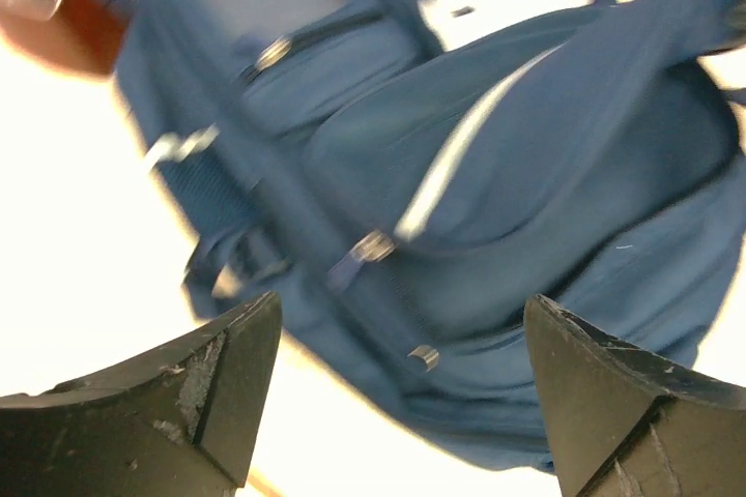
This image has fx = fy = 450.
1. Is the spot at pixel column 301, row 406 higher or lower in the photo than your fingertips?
lower
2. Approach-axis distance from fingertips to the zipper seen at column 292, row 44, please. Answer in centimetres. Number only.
19.0
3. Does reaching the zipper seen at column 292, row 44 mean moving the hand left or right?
left
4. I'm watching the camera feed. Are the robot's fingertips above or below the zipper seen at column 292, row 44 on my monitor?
below
